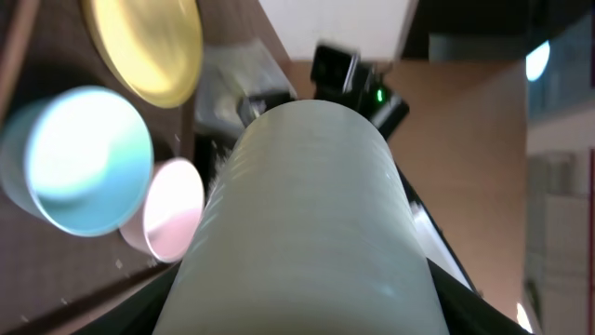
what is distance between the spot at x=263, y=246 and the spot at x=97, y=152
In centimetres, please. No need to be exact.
30 centimetres
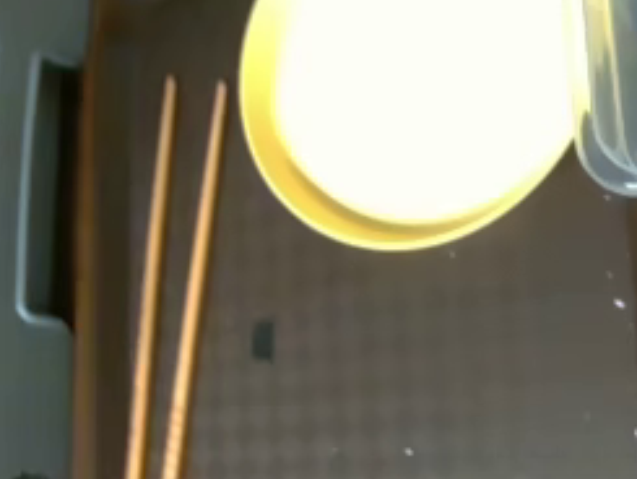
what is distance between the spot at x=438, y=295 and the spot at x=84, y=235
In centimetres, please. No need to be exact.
22 centimetres
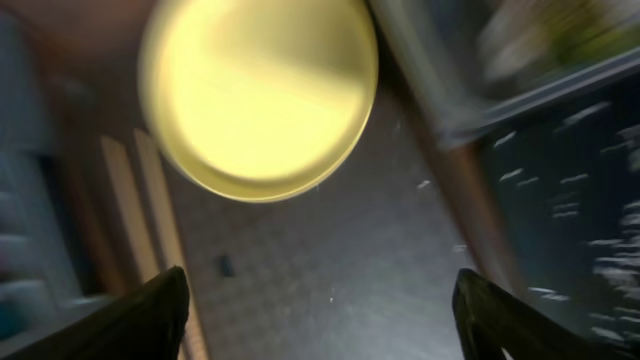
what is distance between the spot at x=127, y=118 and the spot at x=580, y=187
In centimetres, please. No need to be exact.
38 centimetres
